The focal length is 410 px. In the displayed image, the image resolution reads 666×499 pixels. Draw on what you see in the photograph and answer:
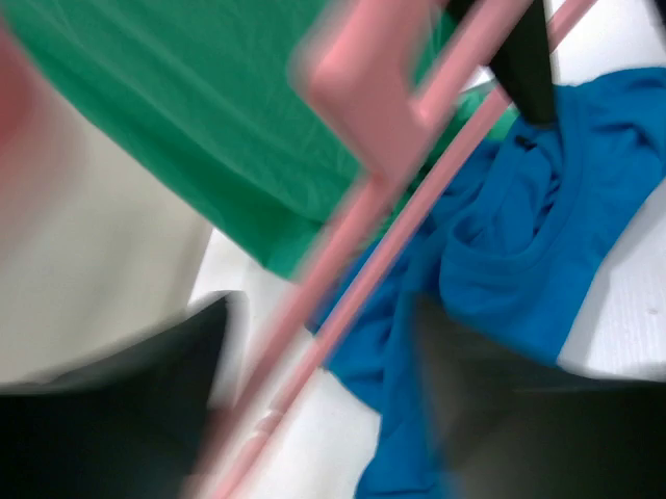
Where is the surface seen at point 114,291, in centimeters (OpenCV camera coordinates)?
(-32.2, 5.3, 58.9)

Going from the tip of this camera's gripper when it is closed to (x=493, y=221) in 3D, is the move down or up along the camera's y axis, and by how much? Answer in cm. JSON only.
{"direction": "up", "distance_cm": 4.3}

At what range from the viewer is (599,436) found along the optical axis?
0.04 meters

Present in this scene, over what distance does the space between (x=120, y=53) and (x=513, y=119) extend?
0.39 metres

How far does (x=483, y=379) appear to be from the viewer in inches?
2.77

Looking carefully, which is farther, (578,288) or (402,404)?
(402,404)

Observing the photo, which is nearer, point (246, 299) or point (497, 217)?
point (497, 217)

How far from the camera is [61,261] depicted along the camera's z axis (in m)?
0.54

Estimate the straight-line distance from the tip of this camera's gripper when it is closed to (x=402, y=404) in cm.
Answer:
23.6

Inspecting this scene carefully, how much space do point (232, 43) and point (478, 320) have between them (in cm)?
29.8

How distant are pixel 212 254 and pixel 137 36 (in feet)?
1.24

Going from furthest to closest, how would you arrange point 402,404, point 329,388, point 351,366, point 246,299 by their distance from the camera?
point 246,299, point 329,388, point 351,366, point 402,404

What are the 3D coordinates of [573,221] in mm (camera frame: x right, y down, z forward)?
(182, -26, 309)

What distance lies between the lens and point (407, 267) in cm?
38.3

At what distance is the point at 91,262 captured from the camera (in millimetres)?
566

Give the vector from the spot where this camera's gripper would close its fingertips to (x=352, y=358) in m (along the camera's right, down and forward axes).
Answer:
(0.021, 0.079, 0.229)

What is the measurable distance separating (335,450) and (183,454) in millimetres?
321

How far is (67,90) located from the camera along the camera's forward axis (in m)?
0.39

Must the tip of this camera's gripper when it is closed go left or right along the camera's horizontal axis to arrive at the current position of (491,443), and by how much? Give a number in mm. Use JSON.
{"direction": "right", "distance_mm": 32}

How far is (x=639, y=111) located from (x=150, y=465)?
1.340 ft

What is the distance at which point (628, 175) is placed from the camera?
311 millimetres

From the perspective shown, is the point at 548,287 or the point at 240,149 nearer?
the point at 548,287

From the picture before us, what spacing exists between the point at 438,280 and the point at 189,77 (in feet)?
0.93

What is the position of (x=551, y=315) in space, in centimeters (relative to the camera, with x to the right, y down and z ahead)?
(15.8, 4.4, 29.7)

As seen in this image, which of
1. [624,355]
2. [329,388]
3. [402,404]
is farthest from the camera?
[329,388]

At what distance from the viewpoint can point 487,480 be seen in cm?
7.5

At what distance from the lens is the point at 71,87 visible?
0.39 metres
